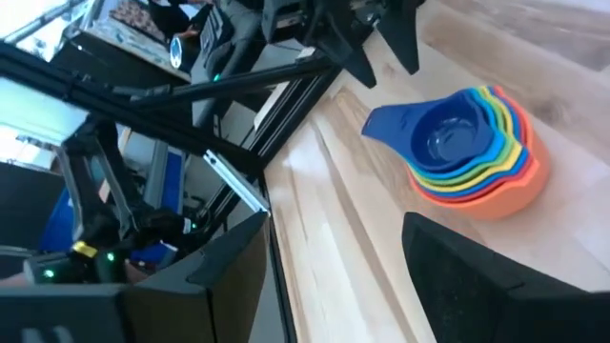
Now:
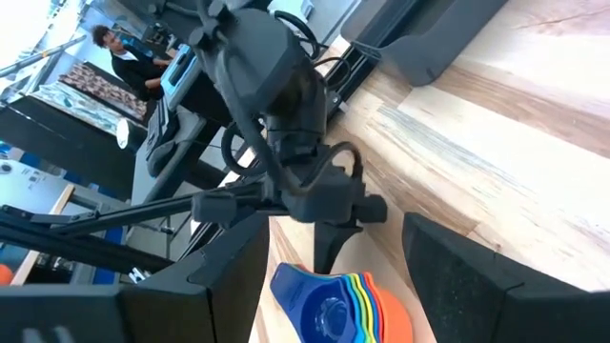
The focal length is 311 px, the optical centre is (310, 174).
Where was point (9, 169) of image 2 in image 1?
hidden
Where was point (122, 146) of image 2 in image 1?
[176, 66]
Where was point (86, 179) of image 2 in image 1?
hidden
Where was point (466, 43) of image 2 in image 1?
out of view
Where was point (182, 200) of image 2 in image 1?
[252, 76]
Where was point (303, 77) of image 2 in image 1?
moved
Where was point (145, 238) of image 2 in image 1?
[202, 167]
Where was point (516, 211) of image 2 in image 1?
out of view
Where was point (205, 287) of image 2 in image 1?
on the gripper
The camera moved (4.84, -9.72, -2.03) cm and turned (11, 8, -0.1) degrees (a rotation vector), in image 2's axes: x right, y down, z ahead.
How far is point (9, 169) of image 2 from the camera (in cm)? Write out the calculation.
Same point in image 1: hidden, so can't triangulate
Depth by eye ≈ 319.7 cm
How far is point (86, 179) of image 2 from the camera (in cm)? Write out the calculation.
Same point in image 1: hidden, so can't triangulate
Depth by eye ≈ 303.2 cm
